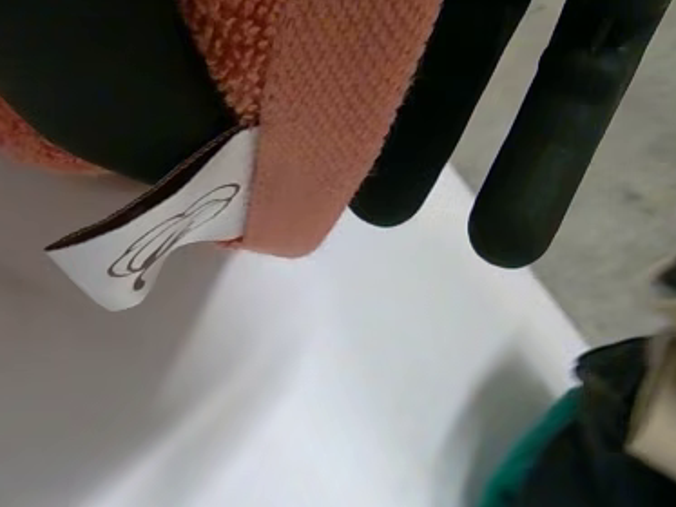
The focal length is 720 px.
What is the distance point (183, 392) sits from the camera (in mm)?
230

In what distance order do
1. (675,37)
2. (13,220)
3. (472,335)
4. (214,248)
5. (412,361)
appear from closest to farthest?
1. (13,220)
2. (214,248)
3. (412,361)
4. (472,335)
5. (675,37)

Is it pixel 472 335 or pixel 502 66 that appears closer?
pixel 472 335

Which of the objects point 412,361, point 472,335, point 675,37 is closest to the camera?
point 412,361

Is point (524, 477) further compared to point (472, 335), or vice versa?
point (472, 335)

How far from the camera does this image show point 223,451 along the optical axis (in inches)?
9.04

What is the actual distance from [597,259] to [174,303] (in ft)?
1.591

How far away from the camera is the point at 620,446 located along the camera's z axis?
28.6 centimetres

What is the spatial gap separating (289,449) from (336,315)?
0.090m

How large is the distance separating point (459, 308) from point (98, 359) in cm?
28.8

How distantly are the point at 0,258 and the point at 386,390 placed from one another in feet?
0.606

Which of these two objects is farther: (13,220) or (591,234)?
(591,234)

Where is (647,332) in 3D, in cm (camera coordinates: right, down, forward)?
(27.2, 6.9, 64.5)

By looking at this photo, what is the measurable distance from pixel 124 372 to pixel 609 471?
0.604 feet

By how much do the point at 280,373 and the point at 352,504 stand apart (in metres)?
0.055

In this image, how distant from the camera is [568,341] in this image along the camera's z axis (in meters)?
0.615

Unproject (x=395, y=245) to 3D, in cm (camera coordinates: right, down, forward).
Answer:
(3.5, -0.5, 43.8)

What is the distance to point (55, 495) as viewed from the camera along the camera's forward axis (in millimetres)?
176

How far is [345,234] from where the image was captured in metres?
0.389

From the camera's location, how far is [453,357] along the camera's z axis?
1.339 ft

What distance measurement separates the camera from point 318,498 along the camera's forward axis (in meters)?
0.252

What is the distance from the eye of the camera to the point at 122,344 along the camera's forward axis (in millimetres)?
222

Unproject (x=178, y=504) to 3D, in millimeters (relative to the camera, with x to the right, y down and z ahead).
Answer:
(-46, 72, 204)
